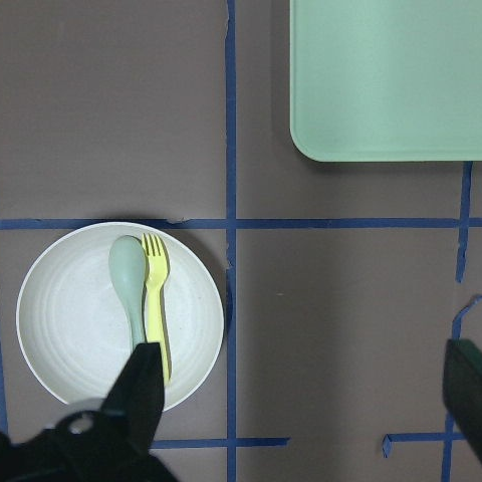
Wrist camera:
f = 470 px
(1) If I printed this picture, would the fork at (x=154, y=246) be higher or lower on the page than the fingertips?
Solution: The fork at (x=154, y=246) is higher in the picture.
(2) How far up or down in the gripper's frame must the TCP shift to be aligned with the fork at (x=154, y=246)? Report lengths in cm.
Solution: You'd move 3.0cm down.
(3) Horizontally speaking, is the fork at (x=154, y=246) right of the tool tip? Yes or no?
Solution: no
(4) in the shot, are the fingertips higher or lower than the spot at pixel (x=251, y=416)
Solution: In the shot, the fingertips appear higher than the spot at pixel (x=251, y=416).
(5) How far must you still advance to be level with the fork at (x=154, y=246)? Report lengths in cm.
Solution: That'd be 29.7cm.
